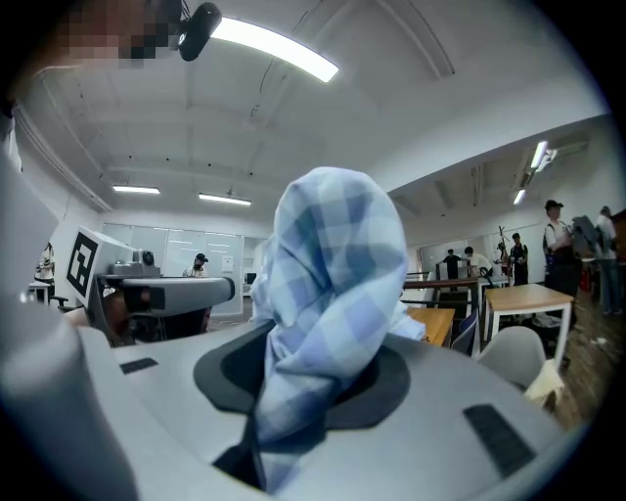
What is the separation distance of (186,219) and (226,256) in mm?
1659

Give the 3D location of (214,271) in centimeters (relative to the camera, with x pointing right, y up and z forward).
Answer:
(-275.9, -61.9, 377.6)

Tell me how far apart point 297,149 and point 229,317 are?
4599mm

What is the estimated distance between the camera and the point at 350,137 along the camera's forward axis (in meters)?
2.254

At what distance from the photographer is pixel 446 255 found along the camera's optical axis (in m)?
5.077

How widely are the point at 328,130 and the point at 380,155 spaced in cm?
119.5

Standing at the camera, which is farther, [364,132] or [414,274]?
[414,274]

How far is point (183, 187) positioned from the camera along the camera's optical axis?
3.395m

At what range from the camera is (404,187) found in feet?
5.180

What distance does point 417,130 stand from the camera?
1.321 m

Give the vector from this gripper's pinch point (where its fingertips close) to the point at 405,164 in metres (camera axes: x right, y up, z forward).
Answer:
(1.179, 1.113, 1.405)

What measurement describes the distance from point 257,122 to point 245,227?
9.888 ft

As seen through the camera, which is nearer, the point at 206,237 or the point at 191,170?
the point at 191,170

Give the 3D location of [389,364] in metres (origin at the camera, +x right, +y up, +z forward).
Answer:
(0.052, -0.075, 0.076)

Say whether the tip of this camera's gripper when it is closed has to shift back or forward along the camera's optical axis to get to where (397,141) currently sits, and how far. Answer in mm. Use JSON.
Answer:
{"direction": "forward", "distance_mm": 1469}

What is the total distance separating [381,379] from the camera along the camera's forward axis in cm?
7.1

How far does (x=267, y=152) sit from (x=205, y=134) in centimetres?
130.9

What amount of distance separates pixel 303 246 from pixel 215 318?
4646 mm

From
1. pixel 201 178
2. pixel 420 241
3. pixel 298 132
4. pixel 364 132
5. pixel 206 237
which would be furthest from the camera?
pixel 420 241

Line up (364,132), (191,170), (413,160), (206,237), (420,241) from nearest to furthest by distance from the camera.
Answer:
(413,160), (364,132), (191,170), (206,237), (420,241)

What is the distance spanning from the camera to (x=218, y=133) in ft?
6.877

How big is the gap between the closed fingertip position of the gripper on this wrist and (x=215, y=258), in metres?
4.625

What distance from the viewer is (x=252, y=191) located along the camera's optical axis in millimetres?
4062

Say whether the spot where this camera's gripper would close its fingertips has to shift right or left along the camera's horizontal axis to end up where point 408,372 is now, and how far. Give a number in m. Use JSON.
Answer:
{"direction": "right", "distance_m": 0.071}

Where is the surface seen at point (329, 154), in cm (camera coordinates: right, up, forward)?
(37.8, 202.4, 279.5)

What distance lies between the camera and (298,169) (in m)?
3.376
